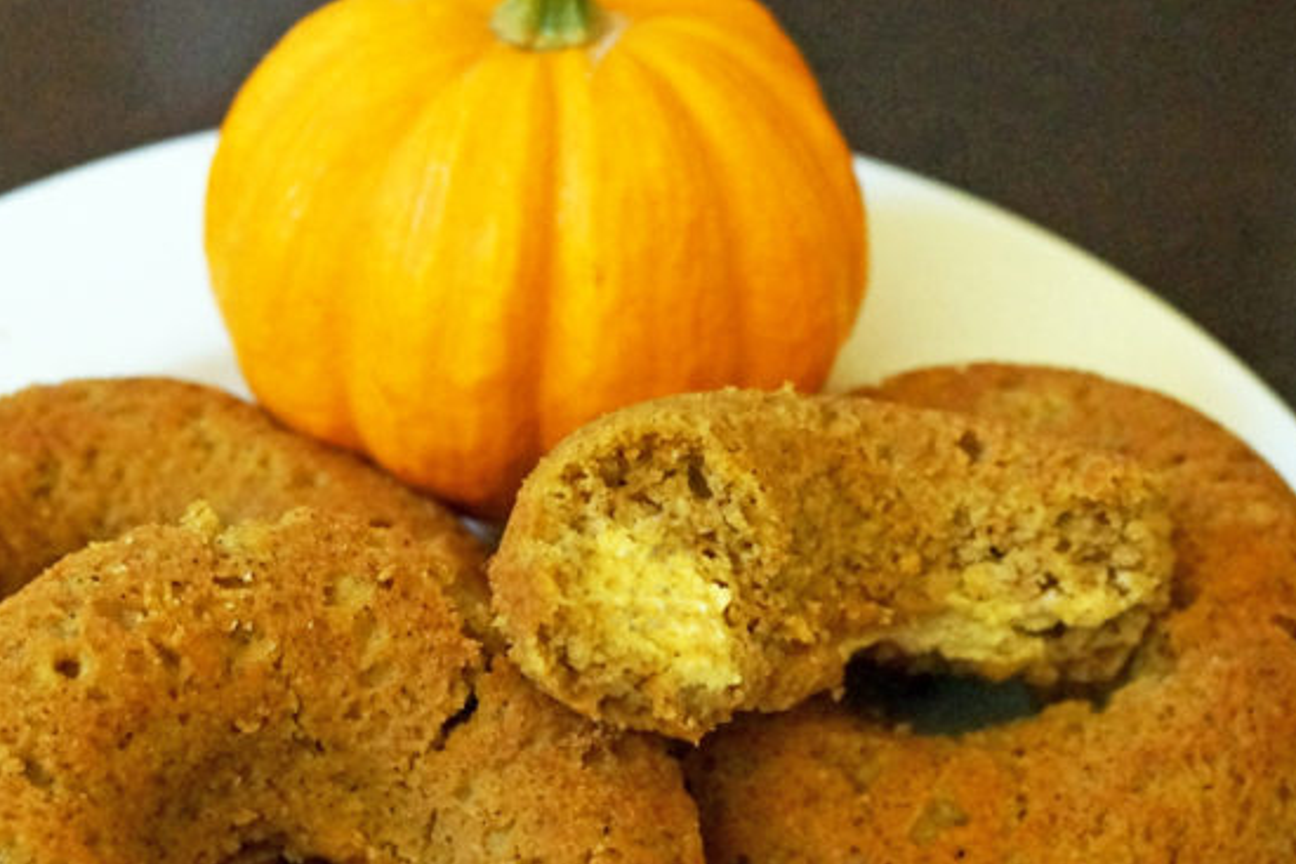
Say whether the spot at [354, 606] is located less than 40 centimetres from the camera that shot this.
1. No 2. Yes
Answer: 2. Yes
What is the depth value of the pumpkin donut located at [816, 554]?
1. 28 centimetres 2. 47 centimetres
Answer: 1. 28 centimetres
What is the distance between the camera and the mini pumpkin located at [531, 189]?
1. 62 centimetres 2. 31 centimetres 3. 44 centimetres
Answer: 2. 31 centimetres
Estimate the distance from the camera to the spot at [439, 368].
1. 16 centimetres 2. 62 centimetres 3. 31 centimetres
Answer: 3. 31 centimetres
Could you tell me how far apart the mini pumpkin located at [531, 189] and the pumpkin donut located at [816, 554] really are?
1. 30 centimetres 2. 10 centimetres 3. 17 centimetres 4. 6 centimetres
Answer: 4. 6 centimetres
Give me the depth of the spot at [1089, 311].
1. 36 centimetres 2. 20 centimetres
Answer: 1. 36 centimetres
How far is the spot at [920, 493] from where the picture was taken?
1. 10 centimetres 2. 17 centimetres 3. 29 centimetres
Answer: 3. 29 centimetres
